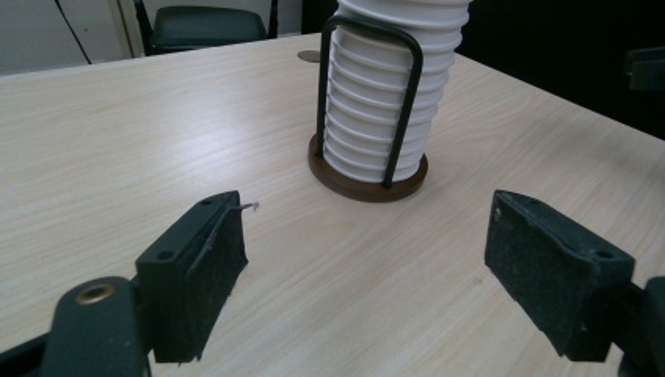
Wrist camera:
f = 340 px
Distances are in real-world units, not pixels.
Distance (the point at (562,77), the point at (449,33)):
65.3 centimeters.
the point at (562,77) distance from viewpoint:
70.2 centimeters.
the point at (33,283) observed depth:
19.1 centimeters.
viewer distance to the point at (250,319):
19.1 centimeters.
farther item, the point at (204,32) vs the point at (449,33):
The point at (204,32).
